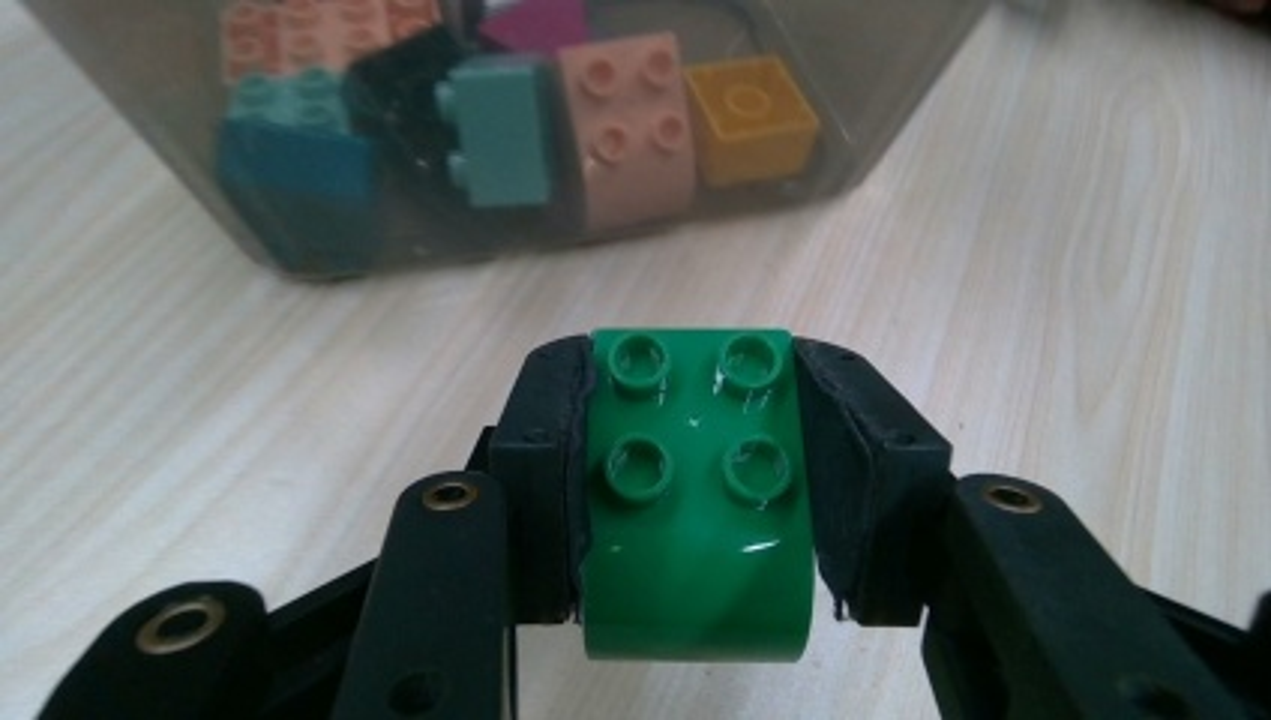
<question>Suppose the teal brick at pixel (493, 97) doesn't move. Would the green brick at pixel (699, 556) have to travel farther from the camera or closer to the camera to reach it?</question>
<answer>farther</answer>
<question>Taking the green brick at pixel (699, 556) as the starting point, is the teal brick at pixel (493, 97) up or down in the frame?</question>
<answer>up</answer>
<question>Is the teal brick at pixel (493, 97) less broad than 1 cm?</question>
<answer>no</answer>
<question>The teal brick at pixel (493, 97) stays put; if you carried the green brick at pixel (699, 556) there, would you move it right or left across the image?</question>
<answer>left</answer>
